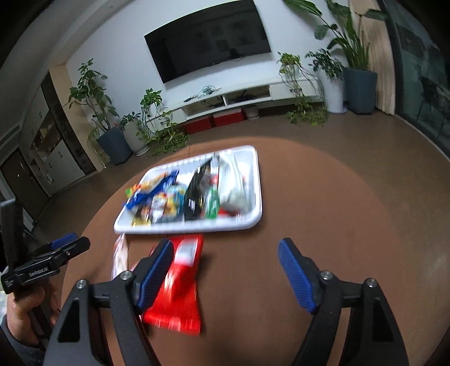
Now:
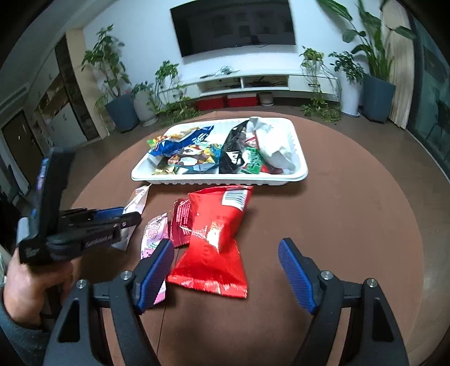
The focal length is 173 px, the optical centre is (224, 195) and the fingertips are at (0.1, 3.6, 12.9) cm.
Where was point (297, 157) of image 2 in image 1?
[254, 194]
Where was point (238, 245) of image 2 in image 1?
[197, 287]
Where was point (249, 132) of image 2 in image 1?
[214, 169]
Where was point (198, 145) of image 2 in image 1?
[165, 194]
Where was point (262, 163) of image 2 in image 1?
[219, 207]
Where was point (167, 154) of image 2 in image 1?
[141, 205]
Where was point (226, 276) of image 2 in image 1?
[184, 315]
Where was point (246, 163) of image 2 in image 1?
[206, 207]
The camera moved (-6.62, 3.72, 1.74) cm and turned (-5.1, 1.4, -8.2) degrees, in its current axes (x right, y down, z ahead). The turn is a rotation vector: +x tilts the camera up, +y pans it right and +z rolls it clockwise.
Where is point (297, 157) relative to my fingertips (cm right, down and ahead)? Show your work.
Same point in image 1: (254, 194)
Lens distortion: too large to triangulate
Estimated depth ≈ 22.4 cm
Right of the camera ≈ 10.2 cm
Down from the camera ≈ -5.3 cm
From the fingertips = (right, down, depth) - fingertips = (10.2, -5.3, 22.4) - (0.1, 3.6, 12.9) = (10.1, -8.9, 9.5) cm
Between the fingers? no
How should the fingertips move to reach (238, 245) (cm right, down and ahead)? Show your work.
Same point in image 1: (197, 287)
Lens distortion: too large to triangulate
Estimated depth ≈ 18.2 cm
Right of the camera ≈ 1.5 cm
Down from the camera ≈ 5.5 cm
From the fingertips = (right, down, depth) - fingertips = (1.5, 5.5, 18.2) - (0.1, 3.6, 12.9) = (1.4, 1.9, 5.3) cm
Between the fingers? no
